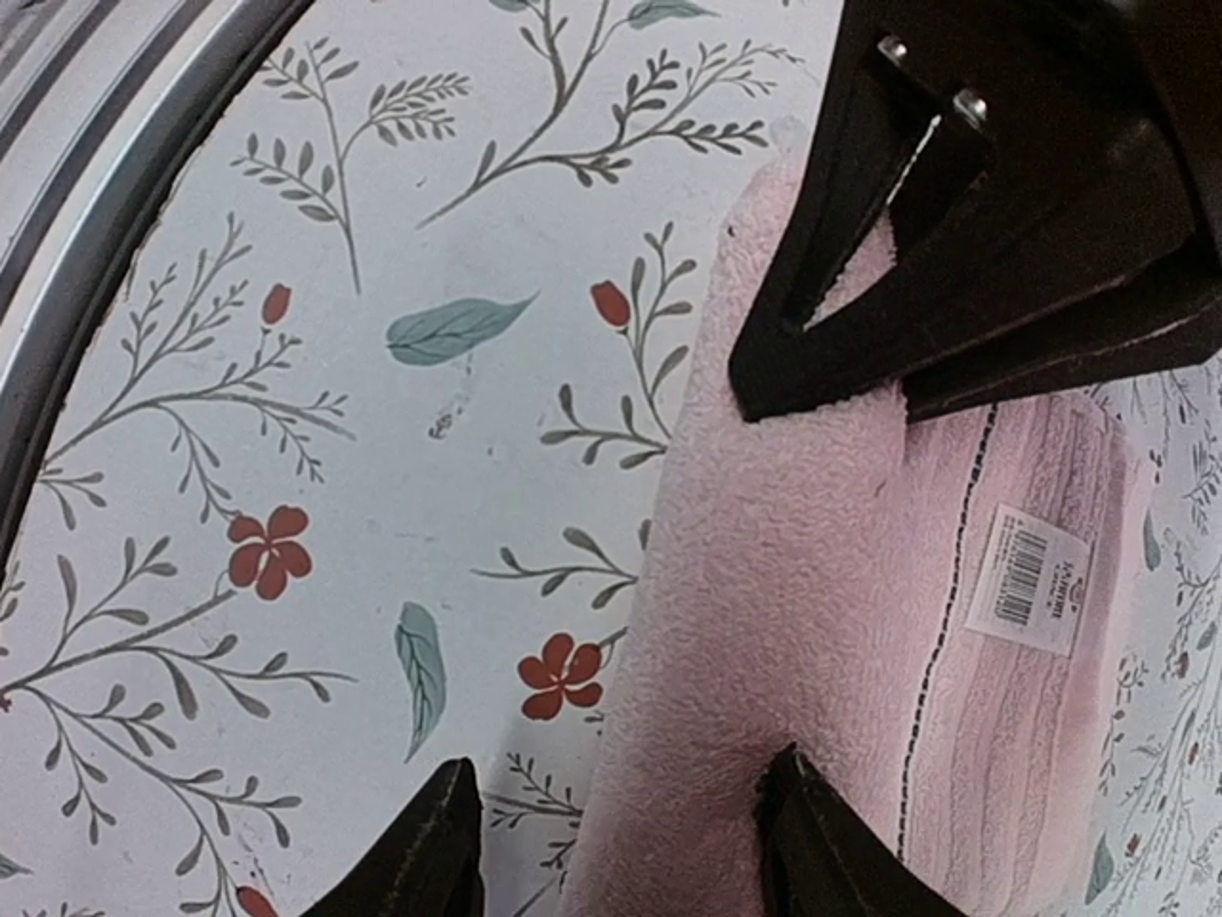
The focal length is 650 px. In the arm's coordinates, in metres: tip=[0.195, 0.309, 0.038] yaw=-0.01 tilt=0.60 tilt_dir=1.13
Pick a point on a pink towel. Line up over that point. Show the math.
Pink towel: pixel (816, 545)
Spot straight below the gripper: (622, 787)
Error right in the image ≈ 0.031 m
Error up in the image ≈ 0.037 m
Image right, in the arm's axes = (cos(yaw), sin(yaw)) = (cos(-0.01), sin(-0.01)) = (1.000, -0.010)
Image up, in the arm's axes = (-sin(yaw), cos(yaw)) = (0.010, 1.000)
Move = error right × image right + error up × image up = 0.031 × (1.000, -0.010) + 0.037 × (0.010, 1.000) = (0.031, 0.037) m
New position = tip + move = (0.195, 0.309) + (0.031, 0.037) = (0.226, 0.346) m
Length of the move = √(0.031² + 0.037²) = 0.048 m
Already lined up (within 0.02 m)? 0.048 ≥ 0.02, so no
